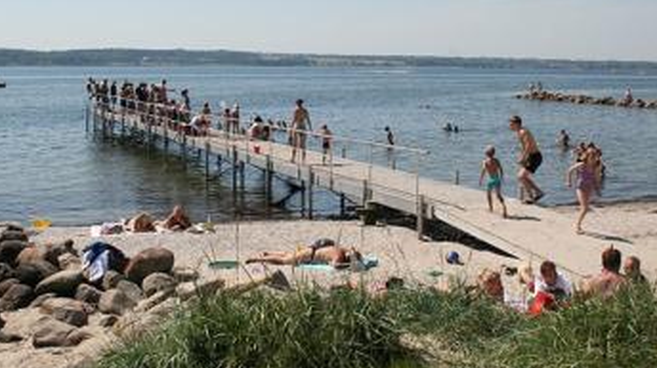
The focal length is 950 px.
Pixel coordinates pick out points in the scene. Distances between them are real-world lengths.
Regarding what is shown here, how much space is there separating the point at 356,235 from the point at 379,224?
1.50 metres

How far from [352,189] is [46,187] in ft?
41.0

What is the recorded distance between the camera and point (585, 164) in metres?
15.7

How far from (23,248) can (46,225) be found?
4246 millimetres

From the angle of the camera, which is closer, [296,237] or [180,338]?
[180,338]

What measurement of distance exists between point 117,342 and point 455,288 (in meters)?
3.05

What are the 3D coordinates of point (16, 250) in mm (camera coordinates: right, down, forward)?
(-5264, 1126, 15764)

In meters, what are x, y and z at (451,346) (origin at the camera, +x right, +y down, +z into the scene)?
(0.95, 1.25, 7.29)

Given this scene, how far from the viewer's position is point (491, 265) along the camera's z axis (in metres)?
13.9

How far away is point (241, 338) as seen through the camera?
22.8 ft

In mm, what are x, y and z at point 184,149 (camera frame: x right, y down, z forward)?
(-5237, -1245, 34246)

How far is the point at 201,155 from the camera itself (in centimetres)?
3607

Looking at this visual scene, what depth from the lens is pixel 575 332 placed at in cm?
611

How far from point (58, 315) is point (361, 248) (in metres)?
5.68

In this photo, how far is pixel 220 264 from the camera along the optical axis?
1344cm

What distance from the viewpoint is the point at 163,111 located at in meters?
34.2

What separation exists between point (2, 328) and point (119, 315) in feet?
5.26

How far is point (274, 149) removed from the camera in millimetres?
25412

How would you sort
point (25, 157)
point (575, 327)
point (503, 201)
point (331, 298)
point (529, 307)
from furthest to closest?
point (25, 157) → point (503, 201) → point (529, 307) → point (331, 298) → point (575, 327)

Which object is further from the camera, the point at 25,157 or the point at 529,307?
the point at 25,157

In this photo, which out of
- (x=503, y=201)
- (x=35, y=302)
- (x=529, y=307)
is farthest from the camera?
(x=503, y=201)

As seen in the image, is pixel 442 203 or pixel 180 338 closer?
pixel 180 338

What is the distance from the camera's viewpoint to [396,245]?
15.6 m
